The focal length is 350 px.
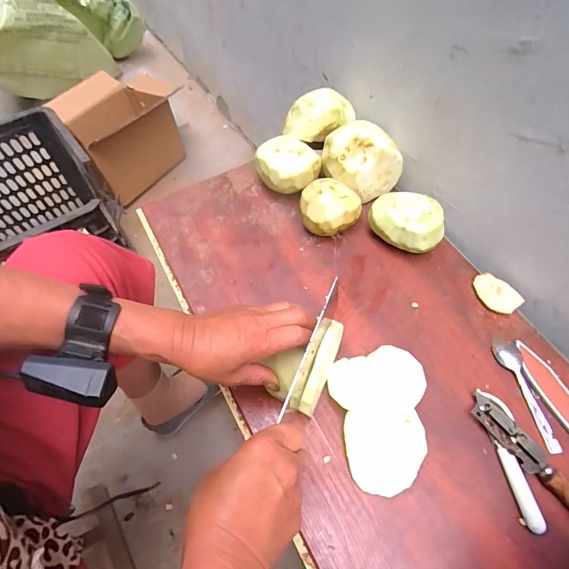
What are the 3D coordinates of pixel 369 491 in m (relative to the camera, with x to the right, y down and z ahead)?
(0.093, 0.226, 0.386)

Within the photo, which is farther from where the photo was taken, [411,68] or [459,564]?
[411,68]

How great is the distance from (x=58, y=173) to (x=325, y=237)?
0.729m

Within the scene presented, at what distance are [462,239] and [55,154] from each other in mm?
900

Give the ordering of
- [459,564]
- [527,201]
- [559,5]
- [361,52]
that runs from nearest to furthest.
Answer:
[559,5] → [459,564] → [527,201] → [361,52]

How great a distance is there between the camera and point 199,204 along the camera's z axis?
1.970 ft

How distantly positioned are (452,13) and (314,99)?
0.212 metres

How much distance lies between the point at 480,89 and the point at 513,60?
0.143 ft

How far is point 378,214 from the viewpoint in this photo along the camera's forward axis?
0.505 metres

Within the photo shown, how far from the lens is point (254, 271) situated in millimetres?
537

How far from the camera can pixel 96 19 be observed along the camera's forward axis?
1.219 meters

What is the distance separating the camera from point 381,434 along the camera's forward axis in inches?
15.70

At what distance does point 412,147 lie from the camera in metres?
0.539

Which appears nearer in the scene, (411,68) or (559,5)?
(559,5)

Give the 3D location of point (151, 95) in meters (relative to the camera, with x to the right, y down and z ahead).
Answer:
(-0.364, -0.516, 0.967)

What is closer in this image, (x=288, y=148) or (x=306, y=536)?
(x=306, y=536)

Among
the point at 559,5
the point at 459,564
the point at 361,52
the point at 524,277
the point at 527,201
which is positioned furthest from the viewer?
the point at 361,52

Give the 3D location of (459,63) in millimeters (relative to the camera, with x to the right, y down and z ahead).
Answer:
(209, -264, 422)

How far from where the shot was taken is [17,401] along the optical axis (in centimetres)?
33.9

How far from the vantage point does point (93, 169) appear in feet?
2.729

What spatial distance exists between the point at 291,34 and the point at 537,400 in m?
0.704

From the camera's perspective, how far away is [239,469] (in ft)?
0.811

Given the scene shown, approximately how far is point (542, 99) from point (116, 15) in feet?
4.610
